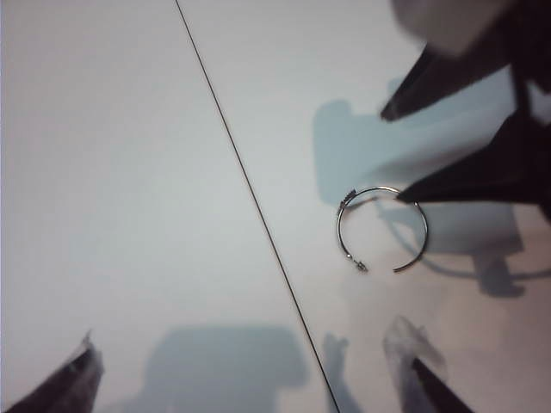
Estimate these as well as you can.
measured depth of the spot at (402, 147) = 25.7cm
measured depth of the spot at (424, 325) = 21.0cm
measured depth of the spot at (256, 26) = 32.0cm
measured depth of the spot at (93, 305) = 24.1cm
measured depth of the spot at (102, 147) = 29.0cm
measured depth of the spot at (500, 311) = 20.9cm
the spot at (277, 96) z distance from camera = 28.8cm
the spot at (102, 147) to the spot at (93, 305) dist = 11.7cm
